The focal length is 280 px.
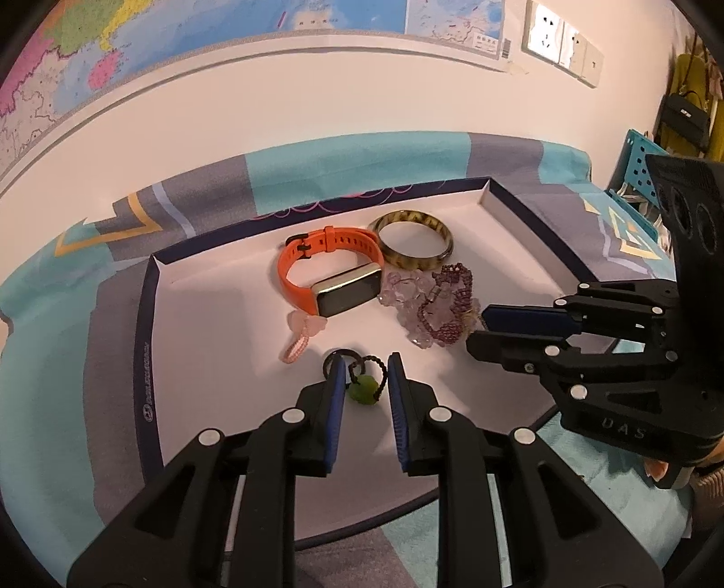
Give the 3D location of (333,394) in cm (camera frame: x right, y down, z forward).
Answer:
(-1.1, 3.6, 9.2)

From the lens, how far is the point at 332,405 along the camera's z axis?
8.6 cm

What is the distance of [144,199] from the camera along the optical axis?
0.184m

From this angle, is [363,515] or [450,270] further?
[450,270]

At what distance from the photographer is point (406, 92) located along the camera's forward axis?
9.12 inches

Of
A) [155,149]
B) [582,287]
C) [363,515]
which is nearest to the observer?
[363,515]

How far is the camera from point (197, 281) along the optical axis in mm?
173

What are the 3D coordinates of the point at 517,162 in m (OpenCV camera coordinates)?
(0.224, -0.190, 0.332)

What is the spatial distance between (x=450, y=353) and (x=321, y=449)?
104 millimetres

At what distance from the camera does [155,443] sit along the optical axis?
0.290ft

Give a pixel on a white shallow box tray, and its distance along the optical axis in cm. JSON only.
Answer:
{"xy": [212, 343], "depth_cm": 14.6}

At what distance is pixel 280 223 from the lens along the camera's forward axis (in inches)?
7.31

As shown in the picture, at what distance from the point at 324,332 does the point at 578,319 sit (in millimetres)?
142

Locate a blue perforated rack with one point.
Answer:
(642,167)

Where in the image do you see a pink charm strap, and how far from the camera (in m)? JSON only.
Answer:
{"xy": [300, 337], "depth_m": 0.150}

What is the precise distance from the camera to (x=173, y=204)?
0.660 ft

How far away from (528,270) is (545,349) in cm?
11.9

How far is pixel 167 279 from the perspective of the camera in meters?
0.164

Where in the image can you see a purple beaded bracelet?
[447,303]

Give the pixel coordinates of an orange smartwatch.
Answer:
(332, 273)

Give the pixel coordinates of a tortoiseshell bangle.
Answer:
(414,239)

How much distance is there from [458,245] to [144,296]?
0.228m

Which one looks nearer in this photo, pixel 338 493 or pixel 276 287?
pixel 338 493
